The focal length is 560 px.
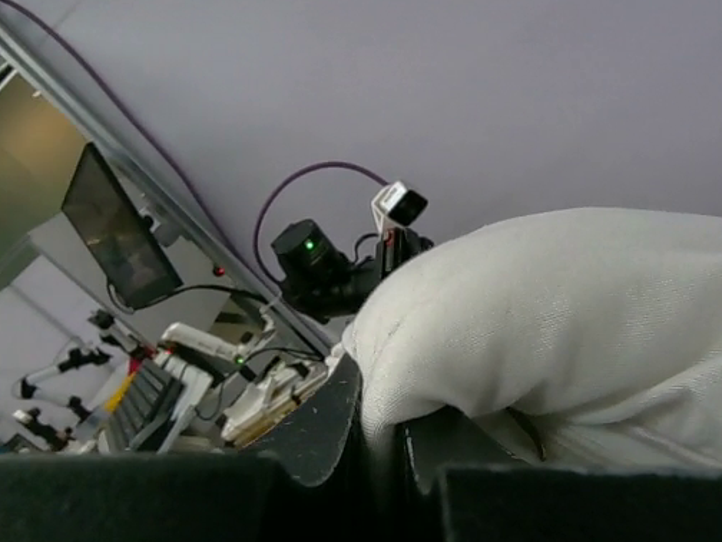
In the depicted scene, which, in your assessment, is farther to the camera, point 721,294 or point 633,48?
point 633,48

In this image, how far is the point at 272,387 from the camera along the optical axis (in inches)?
61.79

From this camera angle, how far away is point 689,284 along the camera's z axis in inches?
4.09

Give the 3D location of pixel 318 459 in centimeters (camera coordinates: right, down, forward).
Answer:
(-0.5, 2.4, 7.3)

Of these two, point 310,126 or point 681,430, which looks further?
point 310,126

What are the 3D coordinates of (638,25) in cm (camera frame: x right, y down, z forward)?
(37.2, -33.0, 72.3)

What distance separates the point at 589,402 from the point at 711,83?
32.29 inches

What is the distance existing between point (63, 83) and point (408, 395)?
89.2cm

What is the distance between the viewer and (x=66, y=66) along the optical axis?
826 mm

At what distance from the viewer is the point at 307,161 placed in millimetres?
851

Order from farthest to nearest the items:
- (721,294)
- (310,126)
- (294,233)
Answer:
(310,126) → (294,233) → (721,294)

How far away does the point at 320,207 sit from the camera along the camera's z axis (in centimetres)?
87.3

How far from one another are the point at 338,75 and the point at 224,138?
7.77 inches

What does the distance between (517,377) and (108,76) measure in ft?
2.87

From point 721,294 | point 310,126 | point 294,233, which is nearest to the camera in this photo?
point 721,294

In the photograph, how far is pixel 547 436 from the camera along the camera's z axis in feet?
0.40

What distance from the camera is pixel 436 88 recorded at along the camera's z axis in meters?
0.79

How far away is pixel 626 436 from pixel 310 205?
0.78 metres

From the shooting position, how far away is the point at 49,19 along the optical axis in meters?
0.80

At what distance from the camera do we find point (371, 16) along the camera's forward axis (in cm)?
75.5

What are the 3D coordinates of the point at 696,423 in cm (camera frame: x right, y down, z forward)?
(6.8, 3.1, 10.9)

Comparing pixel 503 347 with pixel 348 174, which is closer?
pixel 503 347

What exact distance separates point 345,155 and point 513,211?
0.883 ft
